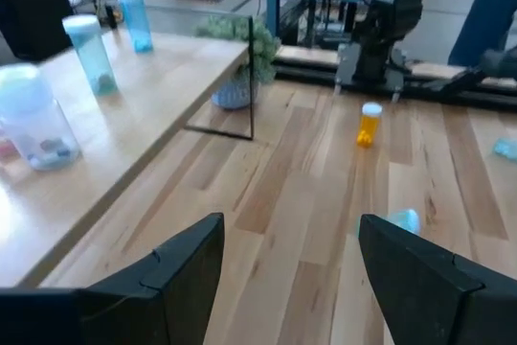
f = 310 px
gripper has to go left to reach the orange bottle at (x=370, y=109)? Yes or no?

No.

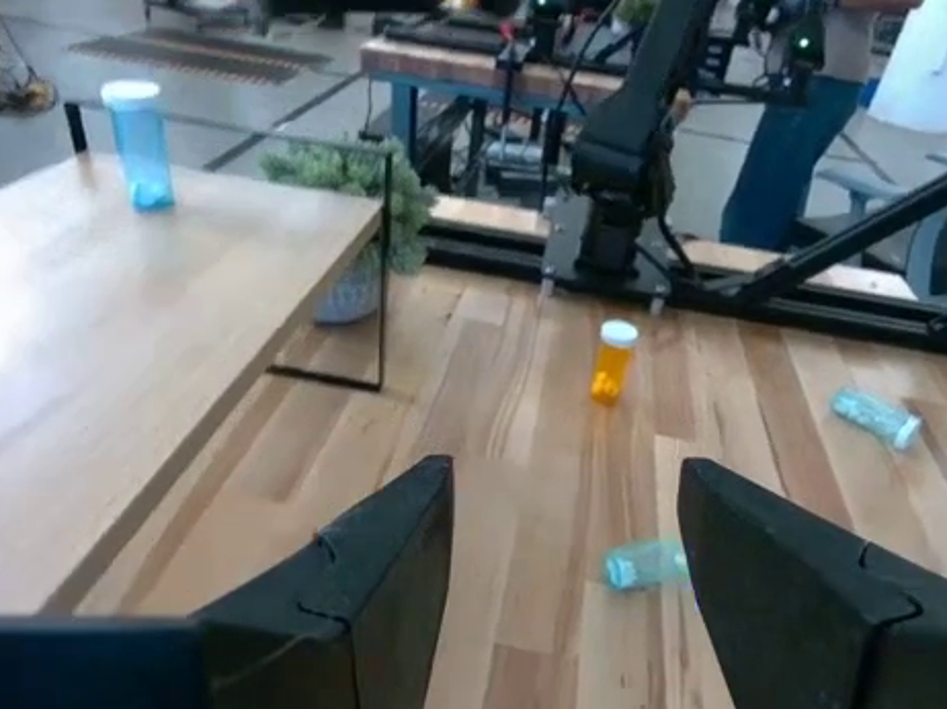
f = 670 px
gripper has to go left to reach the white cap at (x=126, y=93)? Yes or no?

Yes.

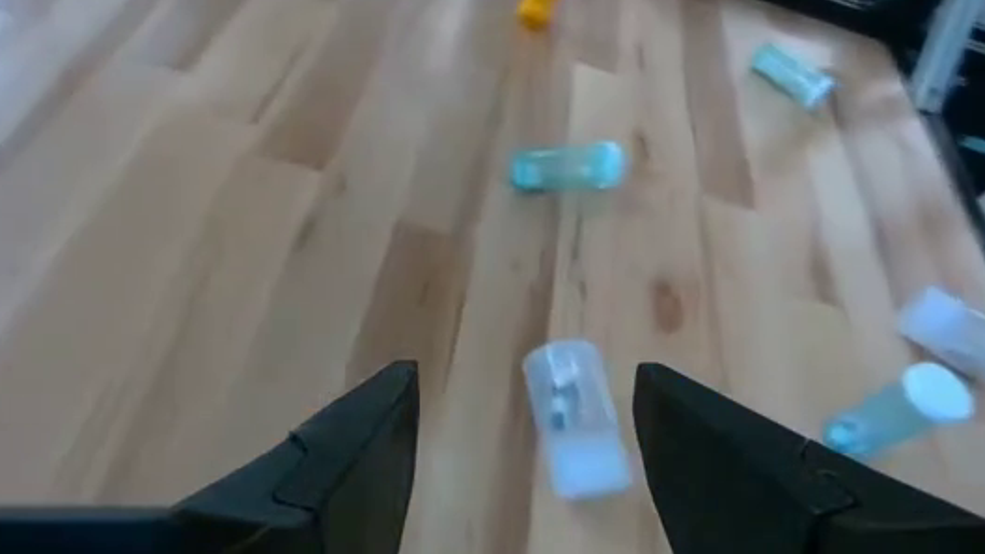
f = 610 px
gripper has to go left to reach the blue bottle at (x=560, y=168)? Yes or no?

No.

